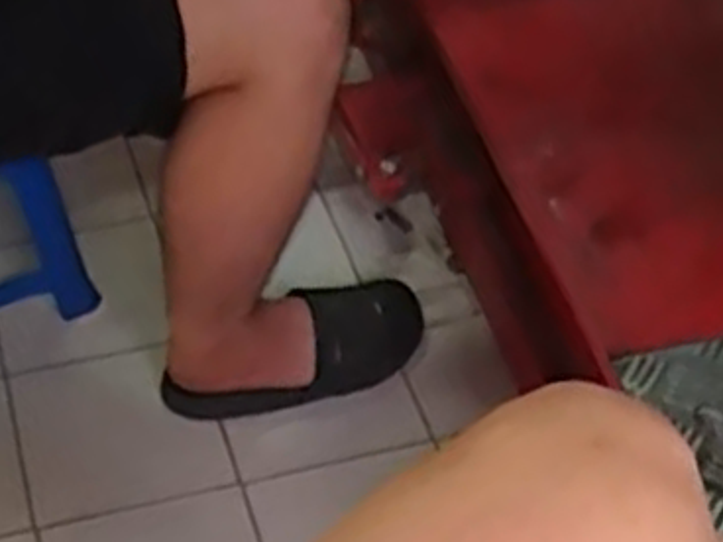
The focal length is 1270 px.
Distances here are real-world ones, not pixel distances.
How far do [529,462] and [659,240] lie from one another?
0.699m

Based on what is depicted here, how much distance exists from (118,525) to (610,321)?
1.613 feet

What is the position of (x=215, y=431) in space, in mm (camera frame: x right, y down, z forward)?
(-145, 158, 1238)

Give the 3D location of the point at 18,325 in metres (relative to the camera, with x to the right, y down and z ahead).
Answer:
(-0.363, 0.058, 1.330)

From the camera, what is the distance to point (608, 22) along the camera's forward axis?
3.975 ft

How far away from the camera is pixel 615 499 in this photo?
34.8 cm

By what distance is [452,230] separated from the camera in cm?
145.4

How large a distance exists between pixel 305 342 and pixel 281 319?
0.045 metres

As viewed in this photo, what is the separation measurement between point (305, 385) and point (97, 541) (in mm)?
271

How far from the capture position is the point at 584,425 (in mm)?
368

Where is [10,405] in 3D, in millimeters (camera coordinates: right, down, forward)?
(-358, 137, 1273)

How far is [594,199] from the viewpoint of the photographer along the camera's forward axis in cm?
104.1

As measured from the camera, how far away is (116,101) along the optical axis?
3.444 feet

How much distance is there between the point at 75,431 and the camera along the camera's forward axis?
4.110 ft

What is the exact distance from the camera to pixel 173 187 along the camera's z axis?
40.67 inches

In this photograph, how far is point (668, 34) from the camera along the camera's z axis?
3.973ft
